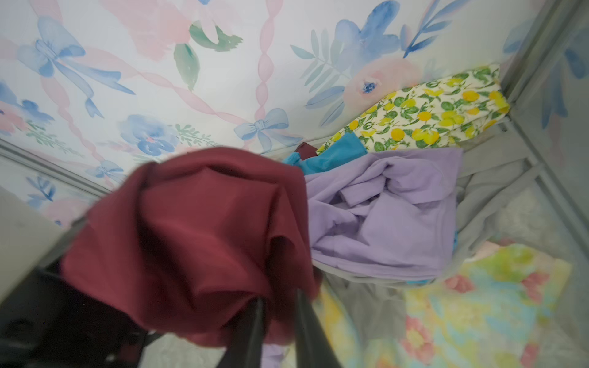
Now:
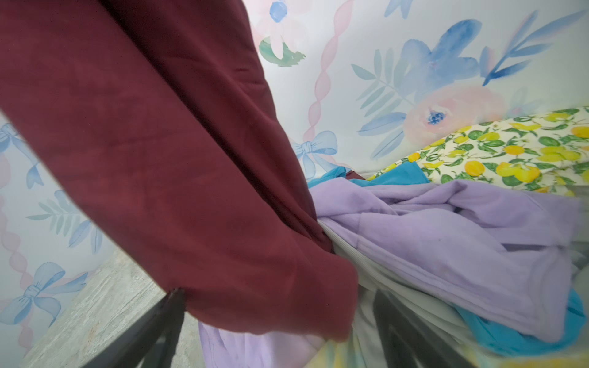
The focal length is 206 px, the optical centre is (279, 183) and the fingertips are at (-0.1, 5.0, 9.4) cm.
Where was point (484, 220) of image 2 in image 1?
[405, 186]
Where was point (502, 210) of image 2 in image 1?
[416, 177]
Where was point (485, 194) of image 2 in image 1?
[405, 169]
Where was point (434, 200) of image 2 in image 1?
[372, 176]
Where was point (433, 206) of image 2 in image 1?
[373, 183]
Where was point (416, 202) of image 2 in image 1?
[360, 181]
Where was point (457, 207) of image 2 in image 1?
[387, 177]
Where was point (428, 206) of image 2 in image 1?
[369, 185]
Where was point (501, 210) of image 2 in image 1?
[415, 178]
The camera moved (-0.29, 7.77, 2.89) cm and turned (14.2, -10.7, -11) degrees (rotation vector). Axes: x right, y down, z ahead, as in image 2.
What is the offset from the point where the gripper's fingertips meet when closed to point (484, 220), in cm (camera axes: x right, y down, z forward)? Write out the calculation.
Match in image 1: (405, 186)
Lens distortion: small
Without the rotation = (405, 186) rotated by (-14.2, 10.7, 11) degrees = (466, 277)
Parallax in y = 277 - 220 = 57 px
Pixels from centre = 277 - 183 = 94 px
Depth = (focal length · move down - pixels from centre · move ahead) / parallax = (206 · 7.77 - 94 · 2.89) / 57 = (1600.62 - 271.66) / 57 = 1328.96 / 57 = 23.3 cm
Right of the camera ≈ 23.3 cm
Down from the camera ≈ 3.9 cm
Offset = (right, down, depth) - fingertips = (23.3, 3.9, 23.3) - (-0.1, 5.0, 9.4) = (23.4, -1.1, 13.9) cm
Would closing now pinch that exact spot? no
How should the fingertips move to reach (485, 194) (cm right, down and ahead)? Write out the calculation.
Match in image 1: (405, 169)
Lens distortion: small
Without the rotation = (405, 169) rotated by (-14.2, 10.7, 11) degrees = (466, 256)
Parallax in y = 256 - 194 = 62 px
Pixels from centre = 256 - 183 = 73 px
Depth = (focal length · move down - pixels from centre · move ahead) / parallax = (206 · 7.77 - 73 · 2.89) / 62 = (1600.62 - 210.97) / 62 = 1389.65 / 62 = 22.4 cm
Right of the camera = (x - centre x) · depth / focal length = (485 - 279) · 22.4 / 206 = 22.4 cm
Down from the camera = (y - centre y) · depth / focal length = (194 - 183) · 22.4 / 206 = 1.2 cm
Offset = (right, down, depth) - fingertips = (22.4, 1.2, 22.4) - (-0.1, 5.0, 9.4) = (22.5, -3.8, 13.0) cm
Would closing now pinch that exact spot? no
